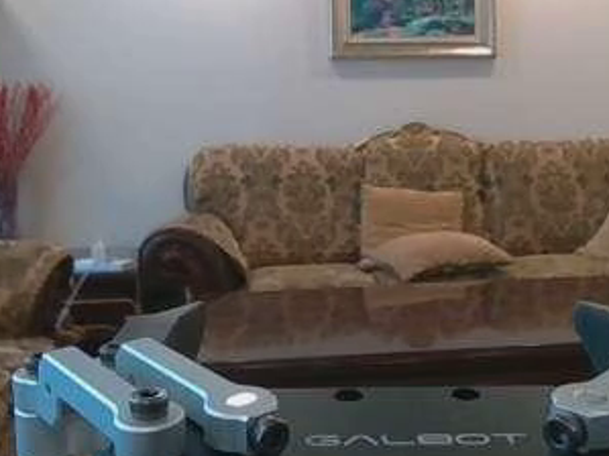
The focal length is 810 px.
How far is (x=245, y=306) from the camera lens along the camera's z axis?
2.283 meters

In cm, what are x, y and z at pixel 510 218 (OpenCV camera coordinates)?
(91.6, -4.3, 354.3)

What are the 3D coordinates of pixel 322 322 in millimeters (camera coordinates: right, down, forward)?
(48, 229, 2016)

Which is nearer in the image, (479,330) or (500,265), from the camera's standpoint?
(479,330)

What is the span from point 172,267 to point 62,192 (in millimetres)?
1128

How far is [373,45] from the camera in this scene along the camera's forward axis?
3.810 m

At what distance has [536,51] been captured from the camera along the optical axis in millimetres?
3843

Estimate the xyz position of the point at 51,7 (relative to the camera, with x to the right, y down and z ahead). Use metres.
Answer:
(-1.184, -1.039, 3.739)

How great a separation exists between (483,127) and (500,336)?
7.377ft

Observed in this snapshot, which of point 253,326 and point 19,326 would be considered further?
point 19,326

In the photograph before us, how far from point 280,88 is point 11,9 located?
130.8 centimetres

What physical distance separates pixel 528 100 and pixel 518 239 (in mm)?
771

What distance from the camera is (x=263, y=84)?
380.7cm

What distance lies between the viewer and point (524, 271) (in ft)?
10.175

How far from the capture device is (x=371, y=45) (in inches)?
150.03

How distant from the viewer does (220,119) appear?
3810mm

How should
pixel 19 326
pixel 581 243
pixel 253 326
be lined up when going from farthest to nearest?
pixel 581 243 → pixel 19 326 → pixel 253 326

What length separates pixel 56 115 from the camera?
12.378ft

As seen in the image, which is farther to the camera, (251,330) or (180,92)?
(180,92)

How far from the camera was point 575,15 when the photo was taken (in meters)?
3.836

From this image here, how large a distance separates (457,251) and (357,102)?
1.143 m

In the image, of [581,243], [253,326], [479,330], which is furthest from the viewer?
[581,243]

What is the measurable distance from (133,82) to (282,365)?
2451 mm
